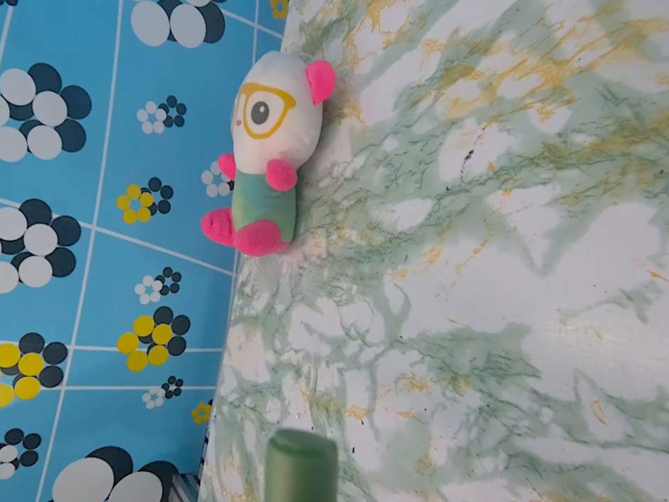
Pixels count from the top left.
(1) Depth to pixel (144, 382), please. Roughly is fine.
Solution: I'd say 63 centimeters.
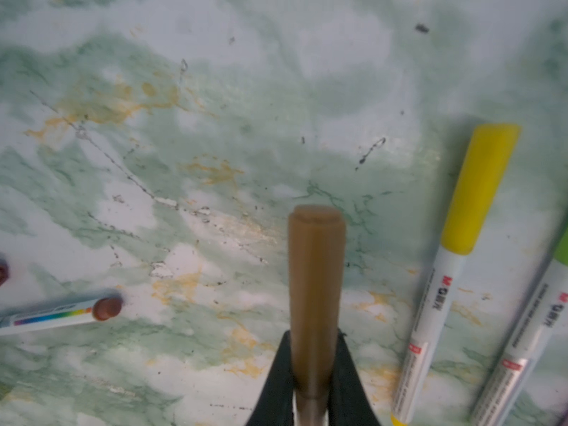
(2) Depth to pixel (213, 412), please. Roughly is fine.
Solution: I'd say 16 centimeters.
